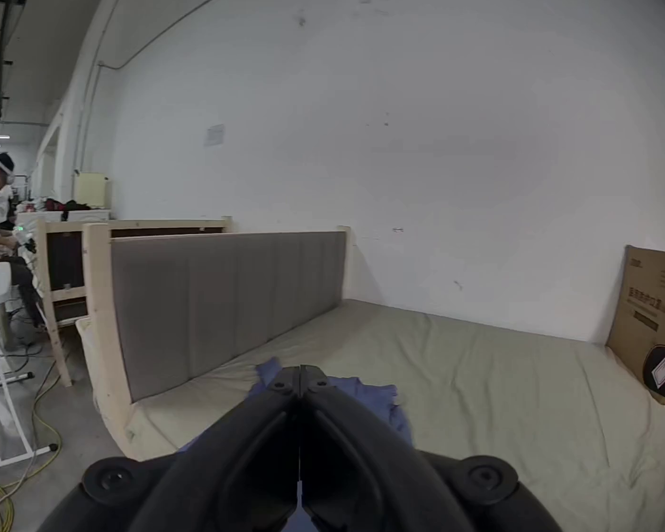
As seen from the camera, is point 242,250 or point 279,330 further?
point 279,330

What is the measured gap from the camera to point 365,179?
53.68 inches

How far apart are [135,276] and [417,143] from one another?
1.306 metres

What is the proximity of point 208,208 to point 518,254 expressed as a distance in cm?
201.3

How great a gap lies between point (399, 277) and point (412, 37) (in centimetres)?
135.4

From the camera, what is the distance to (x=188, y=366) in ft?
1.836

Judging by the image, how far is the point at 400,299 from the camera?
136.2cm

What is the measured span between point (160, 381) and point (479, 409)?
2.493ft

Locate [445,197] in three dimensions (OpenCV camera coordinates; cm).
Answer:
(55.0, -32.1, 121.0)

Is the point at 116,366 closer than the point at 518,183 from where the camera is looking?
Yes

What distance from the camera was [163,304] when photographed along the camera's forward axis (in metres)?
0.482

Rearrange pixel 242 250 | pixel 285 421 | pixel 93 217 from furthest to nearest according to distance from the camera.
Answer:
pixel 93 217 > pixel 242 250 > pixel 285 421

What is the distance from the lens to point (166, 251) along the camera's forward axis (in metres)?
0.475

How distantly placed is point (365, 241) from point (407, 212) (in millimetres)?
264

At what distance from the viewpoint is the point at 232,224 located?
5.796 feet

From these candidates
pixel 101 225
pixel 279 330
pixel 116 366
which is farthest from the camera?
pixel 279 330

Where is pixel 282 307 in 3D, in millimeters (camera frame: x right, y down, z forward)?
(-170, 143, 898)

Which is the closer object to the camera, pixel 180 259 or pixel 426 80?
pixel 180 259

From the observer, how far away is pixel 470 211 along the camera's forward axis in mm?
1170

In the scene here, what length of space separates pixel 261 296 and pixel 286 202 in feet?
3.019

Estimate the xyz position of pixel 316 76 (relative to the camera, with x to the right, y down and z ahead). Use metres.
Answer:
(-0.064, -1.162, 1.384)

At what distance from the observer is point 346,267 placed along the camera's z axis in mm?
1432

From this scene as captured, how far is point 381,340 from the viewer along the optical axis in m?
0.948
